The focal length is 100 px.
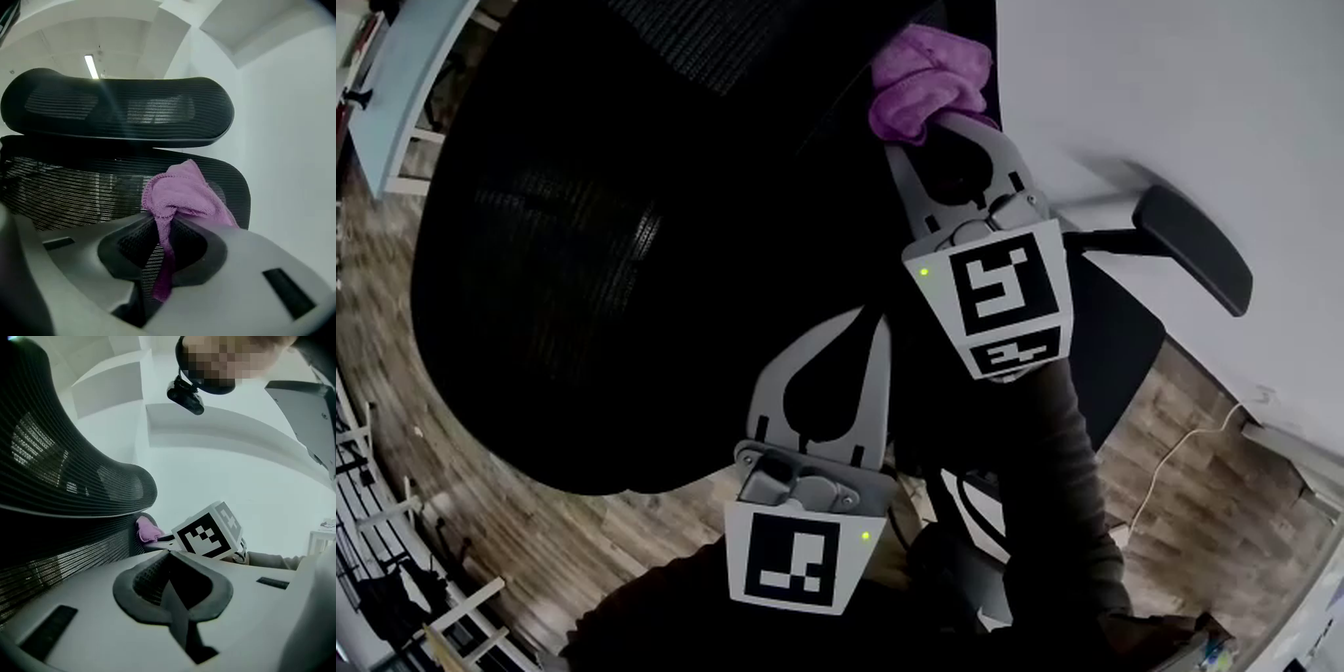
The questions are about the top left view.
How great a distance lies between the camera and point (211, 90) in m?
0.111

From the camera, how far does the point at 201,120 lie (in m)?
0.112

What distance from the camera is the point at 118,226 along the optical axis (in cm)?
6.4

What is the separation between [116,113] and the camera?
0.097 metres

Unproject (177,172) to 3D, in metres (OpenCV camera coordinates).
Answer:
(0.012, 0.005, 0.116)

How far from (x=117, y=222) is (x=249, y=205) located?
0.668 ft

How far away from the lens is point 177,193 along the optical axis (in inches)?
3.98

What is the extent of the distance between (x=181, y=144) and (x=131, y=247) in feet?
0.376

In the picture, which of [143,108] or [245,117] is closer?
[143,108]

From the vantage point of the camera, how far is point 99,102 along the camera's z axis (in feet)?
0.299

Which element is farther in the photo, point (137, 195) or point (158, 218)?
point (137, 195)

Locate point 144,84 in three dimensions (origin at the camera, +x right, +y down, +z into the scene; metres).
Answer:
(-0.032, -0.116, 0.109)

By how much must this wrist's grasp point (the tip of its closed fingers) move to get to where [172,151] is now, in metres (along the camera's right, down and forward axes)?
(0.017, -0.074, 0.044)

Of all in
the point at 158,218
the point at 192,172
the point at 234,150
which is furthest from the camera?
the point at 234,150

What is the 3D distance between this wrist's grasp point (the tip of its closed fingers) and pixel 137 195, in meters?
0.045

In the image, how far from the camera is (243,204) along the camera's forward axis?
14.7cm

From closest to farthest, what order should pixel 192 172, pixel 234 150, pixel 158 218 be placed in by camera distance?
pixel 158 218 < pixel 192 172 < pixel 234 150

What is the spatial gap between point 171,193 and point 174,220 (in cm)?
2.7

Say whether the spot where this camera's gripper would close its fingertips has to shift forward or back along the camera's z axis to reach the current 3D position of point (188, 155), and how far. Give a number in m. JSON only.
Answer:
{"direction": "forward", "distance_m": 0.049}

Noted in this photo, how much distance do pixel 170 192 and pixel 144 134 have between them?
68 mm

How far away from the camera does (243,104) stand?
0.217m

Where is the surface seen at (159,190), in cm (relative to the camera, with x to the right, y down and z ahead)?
(-0.9, 2.4, 10.5)

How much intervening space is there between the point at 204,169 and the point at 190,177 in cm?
6.1

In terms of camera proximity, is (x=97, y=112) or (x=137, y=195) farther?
(x=137, y=195)

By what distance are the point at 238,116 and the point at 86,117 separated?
32.3 centimetres

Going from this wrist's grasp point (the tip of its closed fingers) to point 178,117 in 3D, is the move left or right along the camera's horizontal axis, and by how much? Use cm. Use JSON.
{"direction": "right", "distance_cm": 2.4}

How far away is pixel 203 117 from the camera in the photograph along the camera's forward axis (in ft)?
0.368
